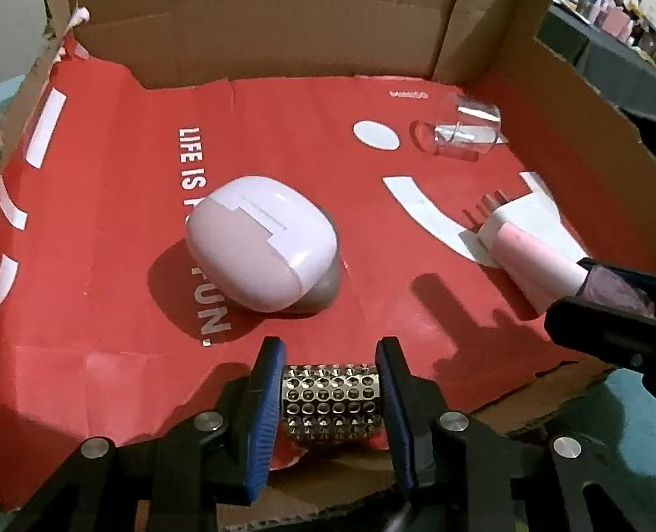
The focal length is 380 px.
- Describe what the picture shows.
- A cardboard box lined with red printed material holds a rounded pink and white object, a small clear container and a pink and white device, with black gripper parts and a studded metal cylinder in the foreground.
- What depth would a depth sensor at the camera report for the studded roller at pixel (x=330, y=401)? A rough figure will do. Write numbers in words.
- one hundred four millimetres
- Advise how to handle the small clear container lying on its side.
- Grip it gently and avoid squeezing hard.
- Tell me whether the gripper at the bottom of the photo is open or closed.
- Partly open, with a studded cylinder between its fingers.
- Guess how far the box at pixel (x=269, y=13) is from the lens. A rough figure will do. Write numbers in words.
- two hundred fourteen millimetres
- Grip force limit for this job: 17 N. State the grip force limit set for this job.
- 17 N
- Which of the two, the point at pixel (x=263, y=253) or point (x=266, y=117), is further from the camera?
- point (x=266, y=117)
